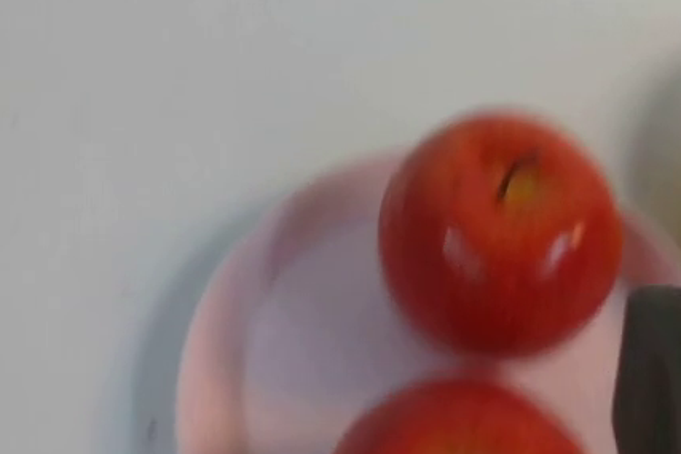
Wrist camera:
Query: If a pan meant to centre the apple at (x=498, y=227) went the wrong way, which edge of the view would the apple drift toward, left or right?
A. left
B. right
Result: B
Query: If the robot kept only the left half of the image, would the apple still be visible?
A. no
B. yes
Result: A
